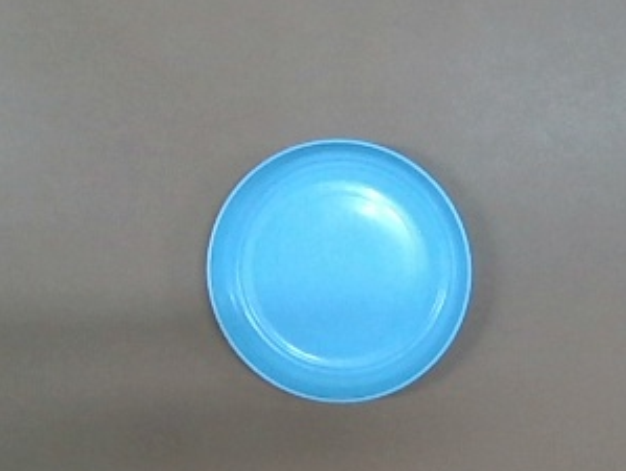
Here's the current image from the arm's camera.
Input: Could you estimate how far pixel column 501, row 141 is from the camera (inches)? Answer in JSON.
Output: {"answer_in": 23.7}
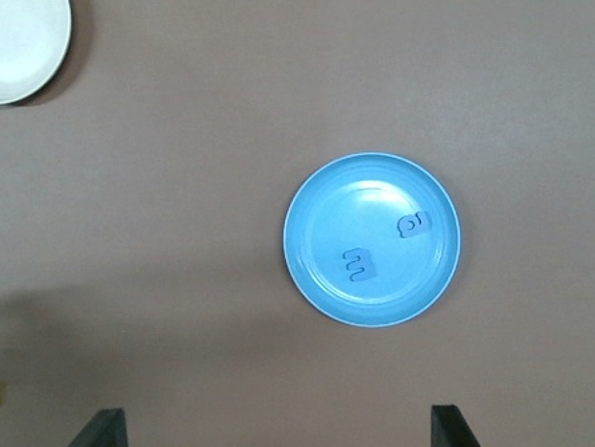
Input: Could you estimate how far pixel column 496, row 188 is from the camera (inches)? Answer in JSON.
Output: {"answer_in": 22.7}
